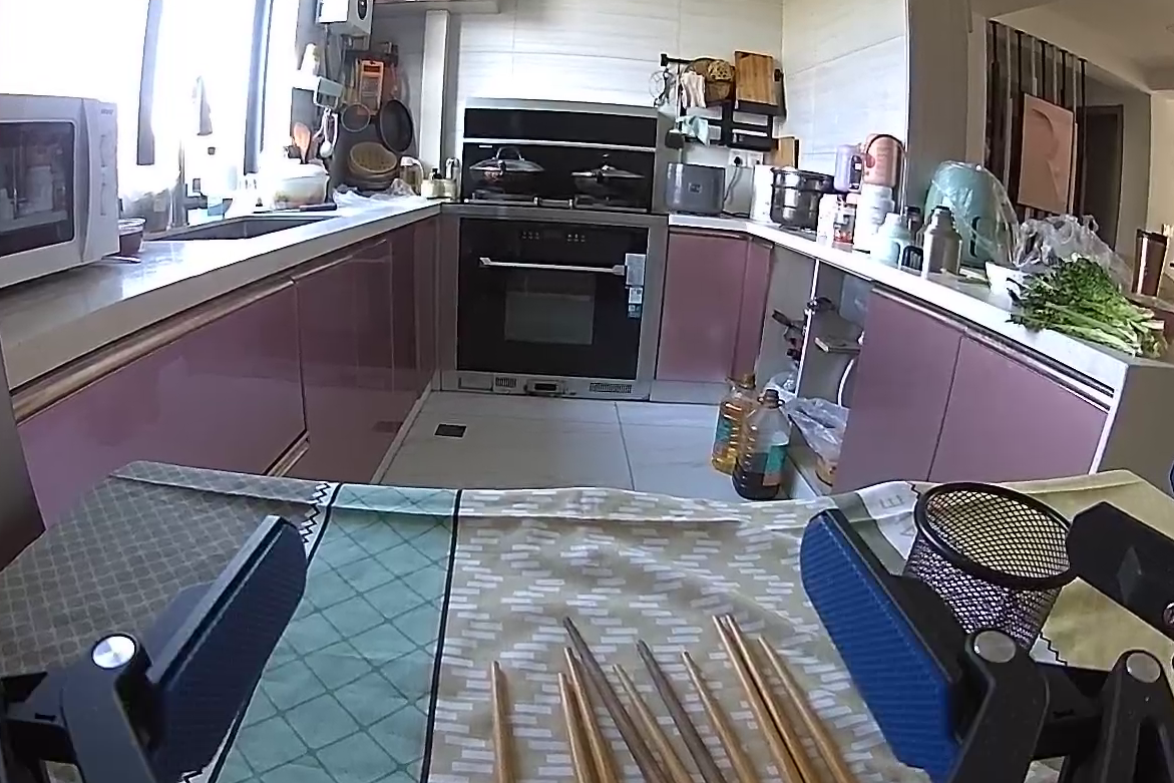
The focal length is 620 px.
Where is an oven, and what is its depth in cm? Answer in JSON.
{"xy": [554, 314], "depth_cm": 251.8}
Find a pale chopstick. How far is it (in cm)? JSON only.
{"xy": [498, 725], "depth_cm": 22.5}
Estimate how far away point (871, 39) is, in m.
1.79
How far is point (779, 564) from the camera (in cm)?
34.6
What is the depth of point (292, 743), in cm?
20.0
